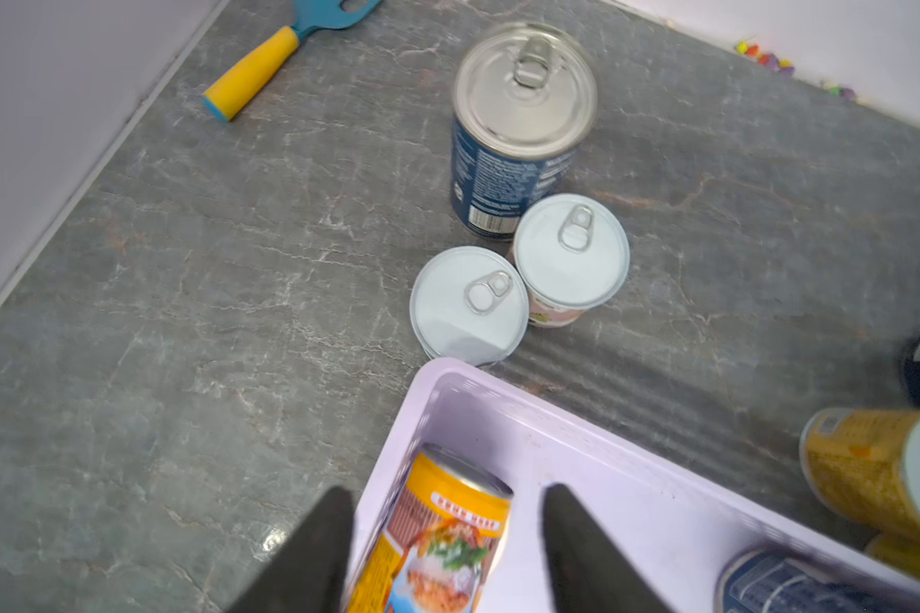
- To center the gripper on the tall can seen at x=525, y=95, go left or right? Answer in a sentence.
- Relative to the gripper, the tall can seen at x=525, y=95 is on the right.
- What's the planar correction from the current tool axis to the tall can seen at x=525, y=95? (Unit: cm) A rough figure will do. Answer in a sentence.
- To center the tall can seen at x=525, y=95 on the tool axis, the gripper moves 5 centimeters right and 10 centimeters up.
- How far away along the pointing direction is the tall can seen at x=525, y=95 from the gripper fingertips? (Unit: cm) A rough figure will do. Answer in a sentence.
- Only counting the approach direction, the tall can seen at x=525, y=95 is forward of the fingertip plane by 17 centimeters.
